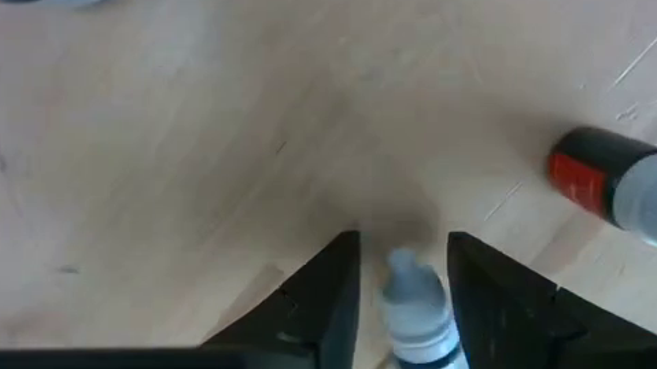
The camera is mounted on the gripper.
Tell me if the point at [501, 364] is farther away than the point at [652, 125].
nope
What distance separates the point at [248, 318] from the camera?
66 mm
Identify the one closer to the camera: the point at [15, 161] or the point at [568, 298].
the point at [568, 298]
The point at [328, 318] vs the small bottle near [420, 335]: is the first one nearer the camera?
yep
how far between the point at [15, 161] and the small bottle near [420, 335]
96 mm
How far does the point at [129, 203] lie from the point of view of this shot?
100 mm
